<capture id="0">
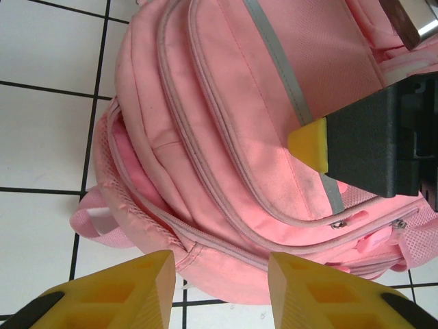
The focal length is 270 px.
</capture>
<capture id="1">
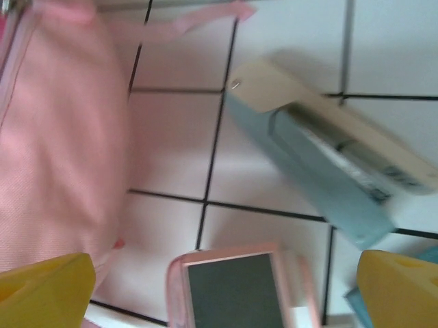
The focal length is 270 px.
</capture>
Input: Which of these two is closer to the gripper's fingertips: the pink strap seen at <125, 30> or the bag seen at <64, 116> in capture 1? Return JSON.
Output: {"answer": "bag"}
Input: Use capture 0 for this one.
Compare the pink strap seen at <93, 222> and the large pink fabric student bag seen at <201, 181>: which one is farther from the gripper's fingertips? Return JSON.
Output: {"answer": "pink strap"}
